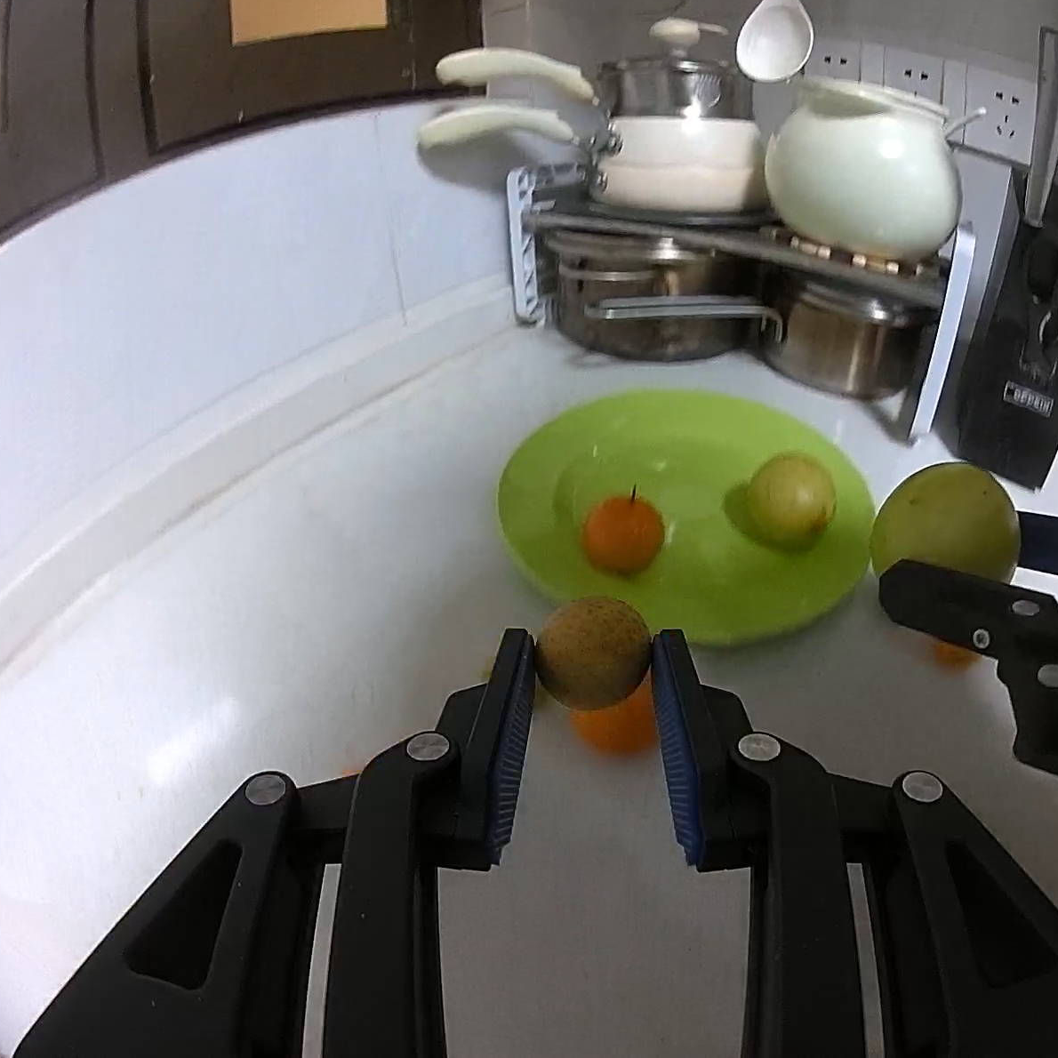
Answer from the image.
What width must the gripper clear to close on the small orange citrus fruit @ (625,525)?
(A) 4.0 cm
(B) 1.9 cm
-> A
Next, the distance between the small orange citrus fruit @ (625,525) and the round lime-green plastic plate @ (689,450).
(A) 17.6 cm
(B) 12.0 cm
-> B
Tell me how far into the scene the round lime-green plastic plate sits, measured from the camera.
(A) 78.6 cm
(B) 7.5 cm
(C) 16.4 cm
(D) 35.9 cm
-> D
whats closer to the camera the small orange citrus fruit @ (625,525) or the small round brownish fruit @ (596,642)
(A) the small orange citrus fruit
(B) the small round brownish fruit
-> B
